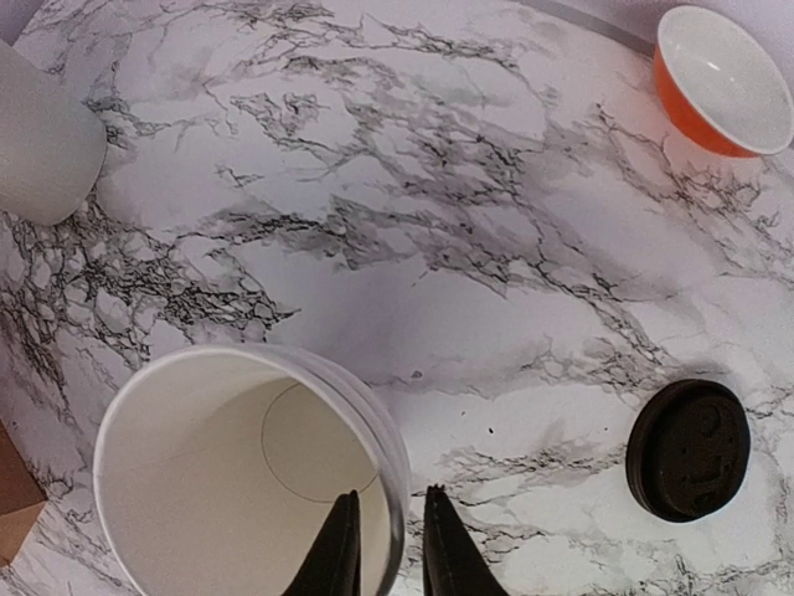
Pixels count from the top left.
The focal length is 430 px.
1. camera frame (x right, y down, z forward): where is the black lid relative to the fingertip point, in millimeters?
(170, 40, 96)
